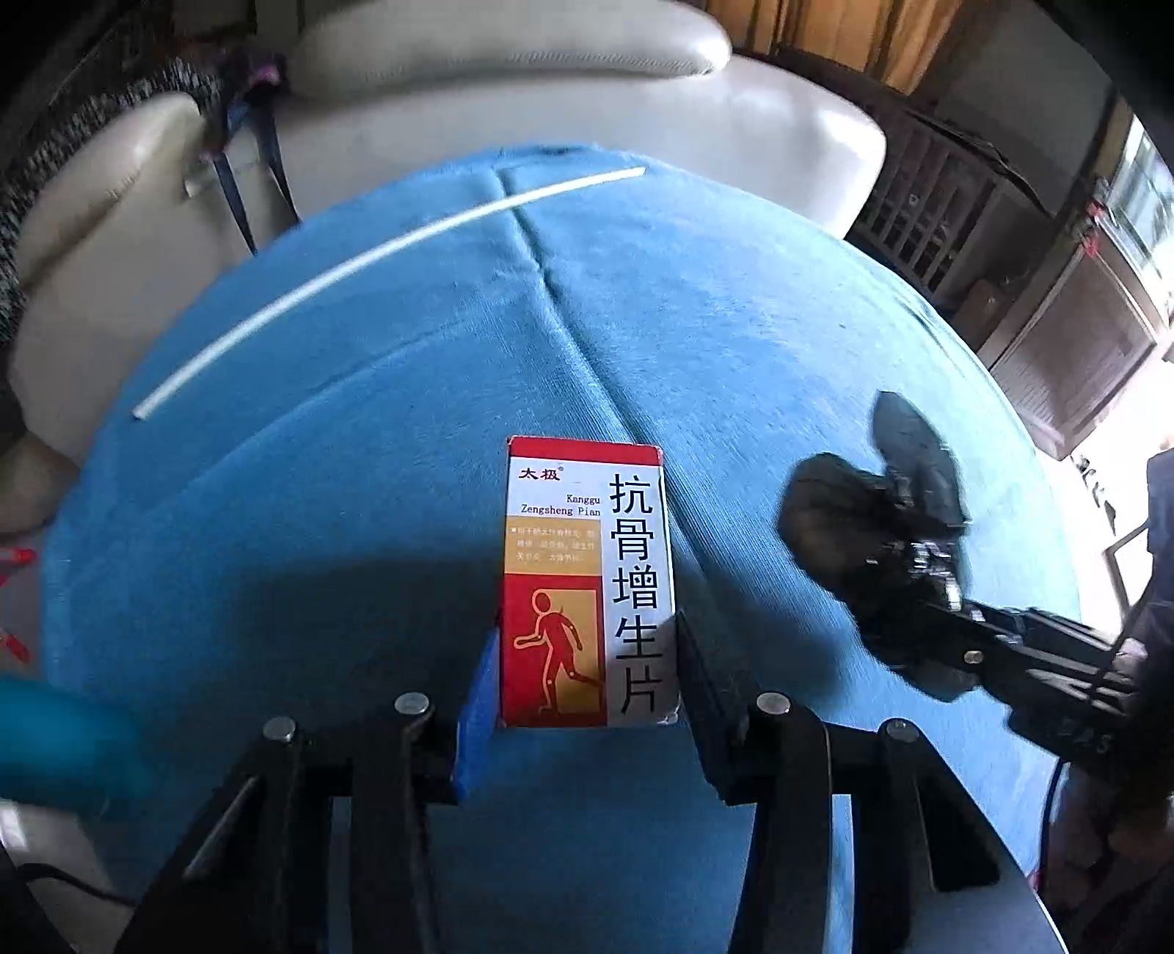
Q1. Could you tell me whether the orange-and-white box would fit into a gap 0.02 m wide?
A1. No.

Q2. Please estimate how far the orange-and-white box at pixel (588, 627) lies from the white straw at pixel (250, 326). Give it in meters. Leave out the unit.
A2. 0.34

